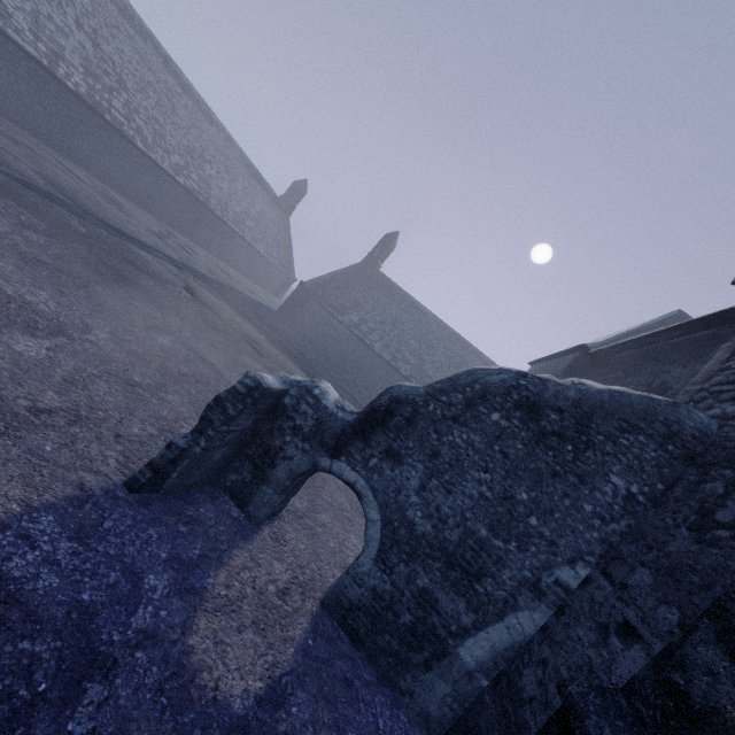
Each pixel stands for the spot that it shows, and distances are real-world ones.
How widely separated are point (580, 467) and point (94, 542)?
15.8ft

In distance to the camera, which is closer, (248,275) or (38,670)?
(38,670)

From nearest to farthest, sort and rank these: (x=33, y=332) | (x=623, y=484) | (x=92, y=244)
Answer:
(x=623, y=484) < (x=33, y=332) < (x=92, y=244)

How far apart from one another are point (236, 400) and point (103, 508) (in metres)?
1.57

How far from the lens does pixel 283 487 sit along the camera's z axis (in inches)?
192

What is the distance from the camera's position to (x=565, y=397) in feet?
14.0

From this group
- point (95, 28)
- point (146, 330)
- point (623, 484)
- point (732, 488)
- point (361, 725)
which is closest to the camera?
point (732, 488)

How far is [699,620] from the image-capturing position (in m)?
1.47

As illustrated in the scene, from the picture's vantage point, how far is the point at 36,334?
4.98 metres

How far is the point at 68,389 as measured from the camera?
4.52 meters

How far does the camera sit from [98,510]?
344 cm

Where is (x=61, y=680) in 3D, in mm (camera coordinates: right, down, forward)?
(-1898, 1941, 2279)

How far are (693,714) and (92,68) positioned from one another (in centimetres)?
2846

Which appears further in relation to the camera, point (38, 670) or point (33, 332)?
point (33, 332)

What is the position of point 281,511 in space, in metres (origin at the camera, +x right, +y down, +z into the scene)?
(-1.31, 2.20, 5.61)

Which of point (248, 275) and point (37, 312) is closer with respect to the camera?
point (37, 312)

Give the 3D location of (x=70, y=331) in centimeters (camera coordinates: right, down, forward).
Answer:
(-457, -56, 566)

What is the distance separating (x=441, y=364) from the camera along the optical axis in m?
30.6

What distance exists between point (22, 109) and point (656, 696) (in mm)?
26294

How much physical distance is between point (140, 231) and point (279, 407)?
1653 centimetres

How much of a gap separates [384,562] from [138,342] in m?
5.96

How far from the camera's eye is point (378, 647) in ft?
14.1

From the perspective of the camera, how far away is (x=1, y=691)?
2064 mm
